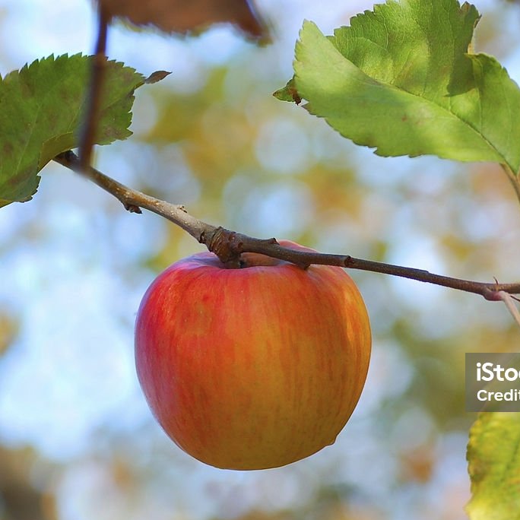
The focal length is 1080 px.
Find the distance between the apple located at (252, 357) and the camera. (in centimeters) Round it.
~33 centimeters
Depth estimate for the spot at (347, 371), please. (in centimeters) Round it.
~35 centimeters
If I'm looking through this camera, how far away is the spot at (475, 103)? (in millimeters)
~327 millimeters
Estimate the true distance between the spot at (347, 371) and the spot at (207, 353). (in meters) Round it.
~0.05 meters
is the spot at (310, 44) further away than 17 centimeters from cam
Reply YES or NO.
YES
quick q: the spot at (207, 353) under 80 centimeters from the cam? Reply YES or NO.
YES
